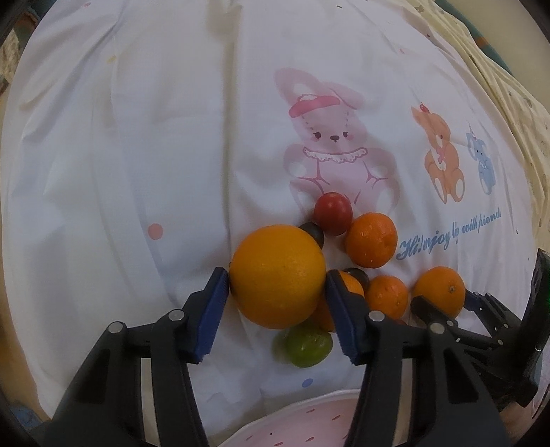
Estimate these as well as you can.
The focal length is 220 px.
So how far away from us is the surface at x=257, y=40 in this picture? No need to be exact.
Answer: 16 cm
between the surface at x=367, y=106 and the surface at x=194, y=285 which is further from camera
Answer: the surface at x=367, y=106
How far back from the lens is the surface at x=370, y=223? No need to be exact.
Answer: 15 cm
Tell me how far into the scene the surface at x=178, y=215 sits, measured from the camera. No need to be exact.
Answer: 13 cm
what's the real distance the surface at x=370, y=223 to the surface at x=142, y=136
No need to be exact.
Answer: 18 cm
